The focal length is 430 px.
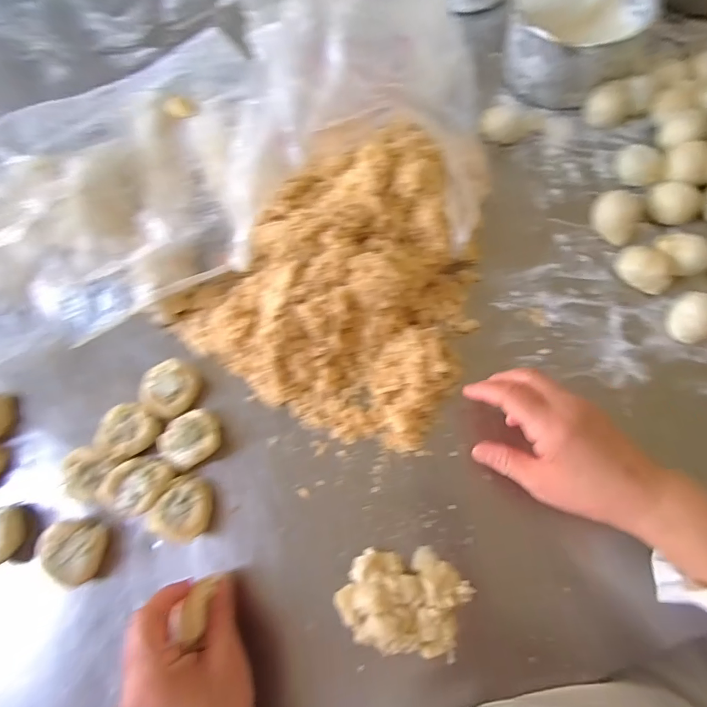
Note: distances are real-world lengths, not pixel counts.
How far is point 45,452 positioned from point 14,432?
0.110 ft

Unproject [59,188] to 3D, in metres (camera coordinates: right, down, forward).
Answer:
(-0.313, -0.179, 0.482)

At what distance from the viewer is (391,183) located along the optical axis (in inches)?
16.09

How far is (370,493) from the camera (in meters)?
0.40

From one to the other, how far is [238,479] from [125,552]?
116mm

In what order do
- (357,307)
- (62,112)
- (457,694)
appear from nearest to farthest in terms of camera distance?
1. (357,307)
2. (457,694)
3. (62,112)

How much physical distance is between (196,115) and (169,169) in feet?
0.25

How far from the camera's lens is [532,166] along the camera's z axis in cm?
47.3

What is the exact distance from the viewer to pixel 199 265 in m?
0.47

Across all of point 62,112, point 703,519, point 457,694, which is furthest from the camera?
point 62,112

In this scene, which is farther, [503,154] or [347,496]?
[503,154]

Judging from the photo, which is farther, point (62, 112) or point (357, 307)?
point (62, 112)

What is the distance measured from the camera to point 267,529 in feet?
1.29

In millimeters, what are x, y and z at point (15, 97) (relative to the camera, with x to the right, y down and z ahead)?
(-445, -342, 594)

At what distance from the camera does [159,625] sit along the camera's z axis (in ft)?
1.09

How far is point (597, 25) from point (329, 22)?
0.33 m

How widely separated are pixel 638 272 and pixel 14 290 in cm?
62.4

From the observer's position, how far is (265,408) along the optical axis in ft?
1.42

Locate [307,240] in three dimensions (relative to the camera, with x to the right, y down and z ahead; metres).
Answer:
(-0.040, -0.105, 0.395)

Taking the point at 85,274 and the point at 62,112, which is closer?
the point at 85,274

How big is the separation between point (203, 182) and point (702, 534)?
54.3cm

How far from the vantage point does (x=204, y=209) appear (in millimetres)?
463

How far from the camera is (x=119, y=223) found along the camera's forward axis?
46.5 cm
